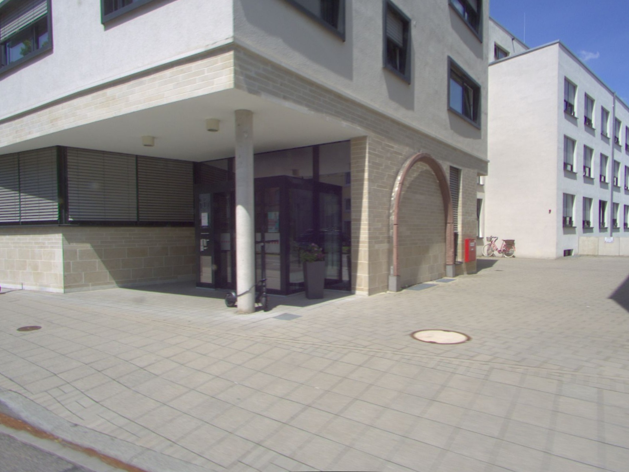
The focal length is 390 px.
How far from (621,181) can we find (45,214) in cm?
3585

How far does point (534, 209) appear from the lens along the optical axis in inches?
804

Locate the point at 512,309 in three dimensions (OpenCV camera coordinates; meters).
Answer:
(3.60, 1.28, 6.81)

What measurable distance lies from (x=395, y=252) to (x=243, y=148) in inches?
163

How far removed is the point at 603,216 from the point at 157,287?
29.6 metres

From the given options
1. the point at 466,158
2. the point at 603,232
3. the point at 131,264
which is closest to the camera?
the point at 131,264

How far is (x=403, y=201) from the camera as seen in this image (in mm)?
9444

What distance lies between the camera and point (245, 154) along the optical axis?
21.5ft

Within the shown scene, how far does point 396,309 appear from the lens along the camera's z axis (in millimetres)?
6776

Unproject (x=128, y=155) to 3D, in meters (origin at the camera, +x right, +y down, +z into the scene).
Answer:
(-4.83, -2.00, 10.33)

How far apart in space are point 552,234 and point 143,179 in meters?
19.4

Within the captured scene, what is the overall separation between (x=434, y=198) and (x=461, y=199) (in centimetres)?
225

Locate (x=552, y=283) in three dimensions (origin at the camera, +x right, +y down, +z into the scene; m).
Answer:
(6.78, 1.30, 10.63)

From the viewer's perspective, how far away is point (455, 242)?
12615 mm

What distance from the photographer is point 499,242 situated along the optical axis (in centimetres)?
2189

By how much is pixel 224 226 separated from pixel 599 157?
26.3m

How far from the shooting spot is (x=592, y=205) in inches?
943

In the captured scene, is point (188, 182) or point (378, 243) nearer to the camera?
point (378, 243)

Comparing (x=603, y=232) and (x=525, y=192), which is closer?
(x=525, y=192)

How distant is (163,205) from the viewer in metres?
10.9

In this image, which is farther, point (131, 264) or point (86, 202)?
point (131, 264)

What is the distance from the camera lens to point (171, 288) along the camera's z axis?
373 inches

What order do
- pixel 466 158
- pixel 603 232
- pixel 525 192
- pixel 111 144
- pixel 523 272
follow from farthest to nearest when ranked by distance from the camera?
pixel 603 232 > pixel 525 192 > pixel 523 272 > pixel 466 158 > pixel 111 144
